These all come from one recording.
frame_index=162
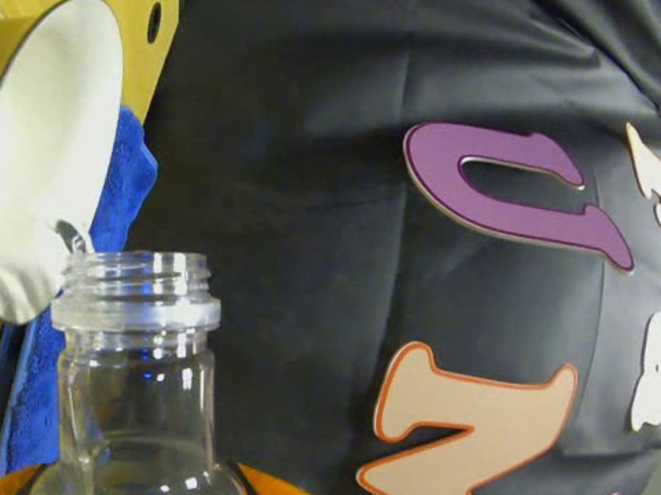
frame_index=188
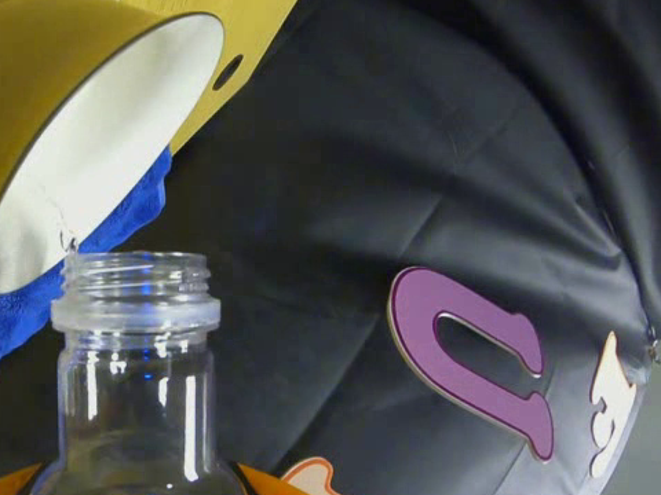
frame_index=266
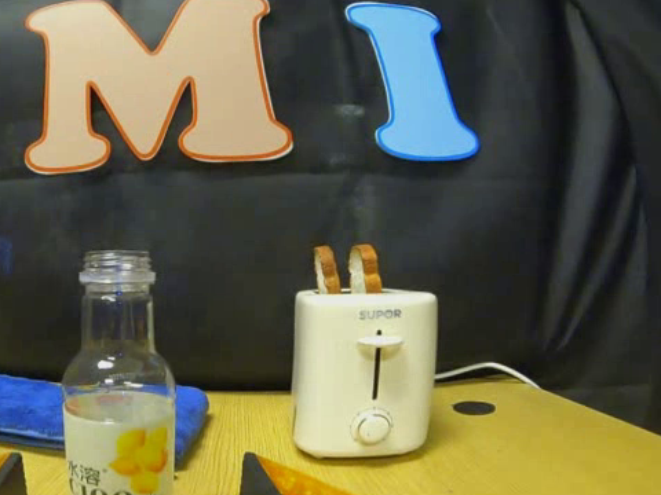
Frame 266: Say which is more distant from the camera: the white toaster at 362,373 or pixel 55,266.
Pixel 55,266
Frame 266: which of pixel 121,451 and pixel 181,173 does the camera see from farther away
Pixel 181,173
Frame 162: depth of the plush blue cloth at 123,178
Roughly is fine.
About 13 inches
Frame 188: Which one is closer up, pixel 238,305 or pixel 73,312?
Pixel 73,312
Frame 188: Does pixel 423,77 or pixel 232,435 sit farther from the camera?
Pixel 423,77
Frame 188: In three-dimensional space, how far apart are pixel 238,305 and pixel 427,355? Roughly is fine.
About 10 inches
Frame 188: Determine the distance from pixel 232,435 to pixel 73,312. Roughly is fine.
About 17 inches
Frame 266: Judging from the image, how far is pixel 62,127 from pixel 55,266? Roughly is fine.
About 9 inches
